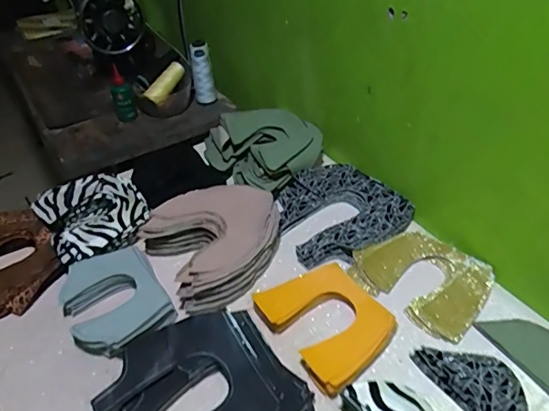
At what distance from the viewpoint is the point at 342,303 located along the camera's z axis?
62.7cm

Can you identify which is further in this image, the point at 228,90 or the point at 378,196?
the point at 228,90

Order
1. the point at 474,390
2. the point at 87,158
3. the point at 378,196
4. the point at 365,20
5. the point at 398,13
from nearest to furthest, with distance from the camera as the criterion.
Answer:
the point at 474,390, the point at 398,13, the point at 365,20, the point at 378,196, the point at 87,158

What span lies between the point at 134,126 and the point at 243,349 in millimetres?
611

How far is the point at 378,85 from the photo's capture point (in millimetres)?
692

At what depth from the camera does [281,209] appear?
0.748m

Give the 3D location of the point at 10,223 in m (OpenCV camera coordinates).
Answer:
(-0.398, 0.027, 0.730)

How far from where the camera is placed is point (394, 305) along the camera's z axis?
616mm

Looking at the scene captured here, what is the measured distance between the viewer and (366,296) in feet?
1.965

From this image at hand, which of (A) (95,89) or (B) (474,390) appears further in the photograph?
(A) (95,89)

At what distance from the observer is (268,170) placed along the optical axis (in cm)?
76.2

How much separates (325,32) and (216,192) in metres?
0.310

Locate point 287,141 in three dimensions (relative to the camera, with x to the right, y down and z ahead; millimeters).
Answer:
(21, -105, 796)

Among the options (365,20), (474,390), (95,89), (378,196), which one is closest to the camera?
(474,390)

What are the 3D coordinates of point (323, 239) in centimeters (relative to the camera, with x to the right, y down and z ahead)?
(7.0, 4.8, 68.5)

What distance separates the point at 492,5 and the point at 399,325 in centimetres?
37.9

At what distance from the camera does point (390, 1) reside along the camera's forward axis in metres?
0.610

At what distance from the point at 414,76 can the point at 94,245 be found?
19.44 inches

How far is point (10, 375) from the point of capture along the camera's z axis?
1.907 ft

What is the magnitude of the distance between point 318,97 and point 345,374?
0.492 meters

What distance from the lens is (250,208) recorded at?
69.3 centimetres

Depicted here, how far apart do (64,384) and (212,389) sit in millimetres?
181
